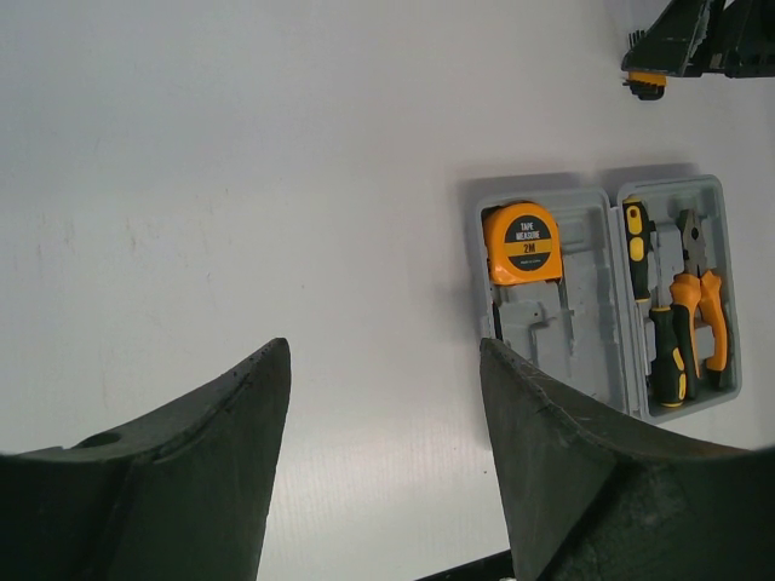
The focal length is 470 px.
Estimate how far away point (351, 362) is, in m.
0.328
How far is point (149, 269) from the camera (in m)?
0.286
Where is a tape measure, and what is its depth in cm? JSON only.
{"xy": [521, 230], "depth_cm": 33.9}
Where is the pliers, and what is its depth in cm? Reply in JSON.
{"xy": [695, 287], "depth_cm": 39.6}
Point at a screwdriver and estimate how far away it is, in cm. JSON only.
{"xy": [669, 374], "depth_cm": 38.9}
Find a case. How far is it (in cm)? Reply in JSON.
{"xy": [583, 329], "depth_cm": 37.5}
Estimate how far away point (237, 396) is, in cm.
9.8
